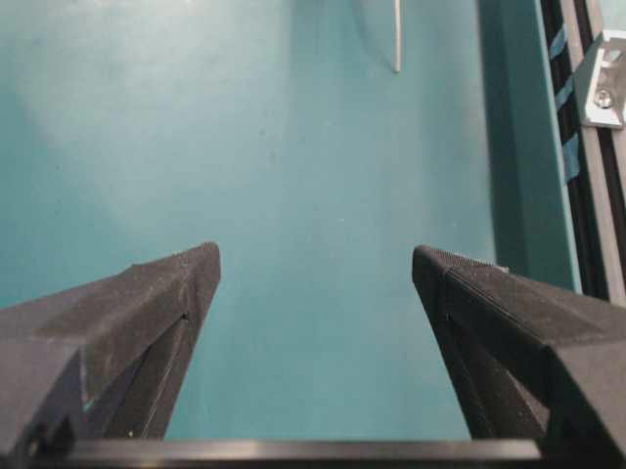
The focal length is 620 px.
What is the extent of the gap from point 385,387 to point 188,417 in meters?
0.08

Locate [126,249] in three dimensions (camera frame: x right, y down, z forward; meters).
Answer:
(-0.074, 0.008, 0.262)

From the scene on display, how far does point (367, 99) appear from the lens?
0.991 feet

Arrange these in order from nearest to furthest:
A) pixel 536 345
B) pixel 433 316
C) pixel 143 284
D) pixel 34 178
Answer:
pixel 536 345 < pixel 143 284 < pixel 433 316 < pixel 34 178

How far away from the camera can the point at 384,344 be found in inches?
9.80

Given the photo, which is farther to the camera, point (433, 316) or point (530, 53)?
point (530, 53)

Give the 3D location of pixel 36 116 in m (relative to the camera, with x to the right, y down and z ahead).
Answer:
(-0.124, -0.053, 0.289)

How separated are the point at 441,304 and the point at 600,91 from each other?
167 millimetres

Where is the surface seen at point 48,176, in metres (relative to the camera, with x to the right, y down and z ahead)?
(-0.113, -0.024, 0.275)

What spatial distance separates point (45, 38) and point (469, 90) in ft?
0.70

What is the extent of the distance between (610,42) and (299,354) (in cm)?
17.5

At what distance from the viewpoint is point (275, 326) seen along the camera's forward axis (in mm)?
250

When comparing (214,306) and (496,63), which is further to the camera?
(496,63)

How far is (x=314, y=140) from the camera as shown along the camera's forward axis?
290mm

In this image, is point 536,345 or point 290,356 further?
point 290,356

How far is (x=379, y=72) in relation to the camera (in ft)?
1.02

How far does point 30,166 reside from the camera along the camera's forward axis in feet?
0.91

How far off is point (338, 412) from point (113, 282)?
0.440 feet

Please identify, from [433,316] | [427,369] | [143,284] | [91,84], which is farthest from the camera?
[91,84]

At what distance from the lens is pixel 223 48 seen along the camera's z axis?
0.31 meters

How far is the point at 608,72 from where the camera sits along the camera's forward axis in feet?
0.86

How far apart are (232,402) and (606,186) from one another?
0.556 ft

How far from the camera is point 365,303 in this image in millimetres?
256
